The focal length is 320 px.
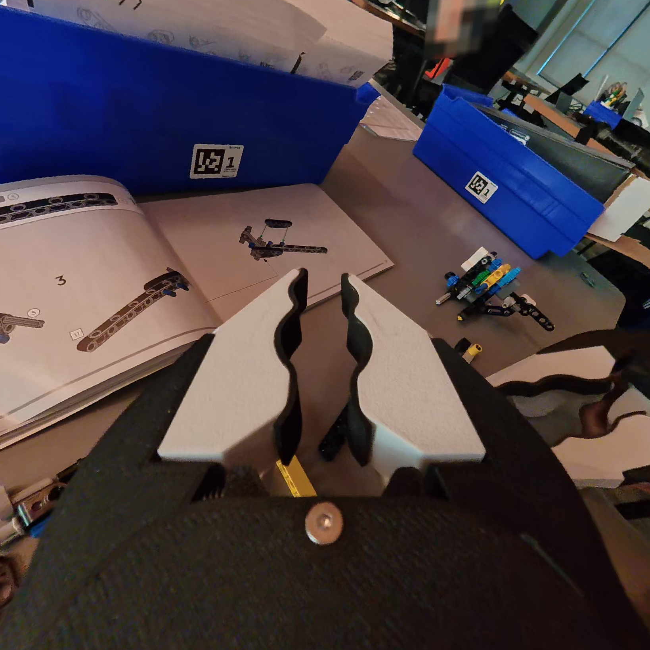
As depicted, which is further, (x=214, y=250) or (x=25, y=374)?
(x=214, y=250)

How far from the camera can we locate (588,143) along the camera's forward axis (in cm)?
125.4

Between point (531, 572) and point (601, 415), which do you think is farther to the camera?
point (601, 415)

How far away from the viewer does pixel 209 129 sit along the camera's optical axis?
0.699 ft

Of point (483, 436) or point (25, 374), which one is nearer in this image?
point (483, 436)

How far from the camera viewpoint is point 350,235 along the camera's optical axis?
0.30 meters

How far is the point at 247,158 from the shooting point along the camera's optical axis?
25.4 centimetres

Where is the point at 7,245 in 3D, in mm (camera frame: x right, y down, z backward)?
(-154, -39, -156)

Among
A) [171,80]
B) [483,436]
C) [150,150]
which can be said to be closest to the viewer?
[483,436]

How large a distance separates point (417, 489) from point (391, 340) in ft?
0.14

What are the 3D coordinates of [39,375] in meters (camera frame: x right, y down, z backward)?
(-0.120, 0.021, -0.138)

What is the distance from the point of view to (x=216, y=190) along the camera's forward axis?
0.27 meters

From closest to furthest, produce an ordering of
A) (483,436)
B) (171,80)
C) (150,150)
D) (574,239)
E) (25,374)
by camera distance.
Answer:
(483,436) < (25,374) < (171,80) < (150,150) < (574,239)

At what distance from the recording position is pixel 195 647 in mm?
42

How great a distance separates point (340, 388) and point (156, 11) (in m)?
0.22

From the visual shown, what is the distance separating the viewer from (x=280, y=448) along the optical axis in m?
0.07

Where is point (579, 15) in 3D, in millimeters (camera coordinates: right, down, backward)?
(3942, -4797, -4557)

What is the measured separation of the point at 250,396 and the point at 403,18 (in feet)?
9.75

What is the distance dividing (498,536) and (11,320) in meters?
0.19

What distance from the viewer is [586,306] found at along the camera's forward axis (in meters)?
0.43

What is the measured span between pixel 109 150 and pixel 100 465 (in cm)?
20.3

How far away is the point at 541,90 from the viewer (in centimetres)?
393.5
